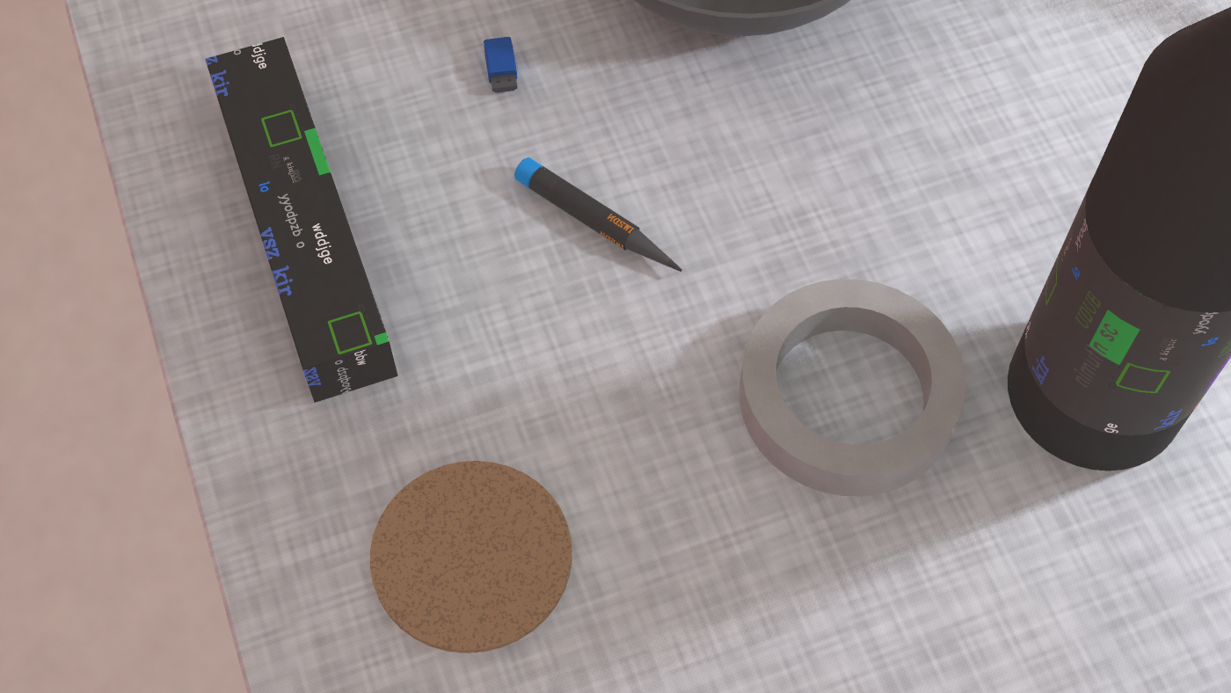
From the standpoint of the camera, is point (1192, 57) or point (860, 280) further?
point (860, 280)

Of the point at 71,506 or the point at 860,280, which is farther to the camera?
the point at 71,506

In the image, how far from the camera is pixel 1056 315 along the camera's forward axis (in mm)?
733

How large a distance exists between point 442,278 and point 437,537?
5.78 inches

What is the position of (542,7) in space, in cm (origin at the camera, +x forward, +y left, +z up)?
(93.8, 4.2, 19.5)

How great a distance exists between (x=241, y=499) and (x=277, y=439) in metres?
0.036

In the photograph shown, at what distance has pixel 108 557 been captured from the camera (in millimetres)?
1719

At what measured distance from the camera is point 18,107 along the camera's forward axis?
2003mm

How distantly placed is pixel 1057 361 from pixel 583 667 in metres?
0.259

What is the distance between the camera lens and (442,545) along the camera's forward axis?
2.540 ft

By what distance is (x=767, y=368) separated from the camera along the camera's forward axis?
79.8 cm

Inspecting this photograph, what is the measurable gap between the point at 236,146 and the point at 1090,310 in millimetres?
435

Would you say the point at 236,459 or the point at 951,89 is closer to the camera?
the point at 236,459

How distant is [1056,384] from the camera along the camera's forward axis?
0.758m

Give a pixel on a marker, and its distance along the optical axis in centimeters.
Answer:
(588,211), 85.5 centimeters

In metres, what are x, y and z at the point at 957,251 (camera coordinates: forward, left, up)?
(0.859, -0.181, 0.050)

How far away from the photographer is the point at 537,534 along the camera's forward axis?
30.59 inches

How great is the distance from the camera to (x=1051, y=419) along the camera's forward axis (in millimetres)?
780
